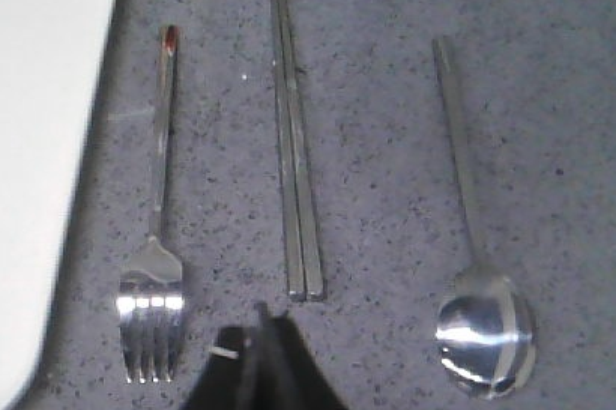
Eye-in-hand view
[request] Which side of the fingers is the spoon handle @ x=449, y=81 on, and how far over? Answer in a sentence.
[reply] It comes to 9.3 cm to the right.
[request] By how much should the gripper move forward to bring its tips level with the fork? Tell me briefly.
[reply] Roughly 15.5 cm.
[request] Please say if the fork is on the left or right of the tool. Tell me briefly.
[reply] Left, that's it.
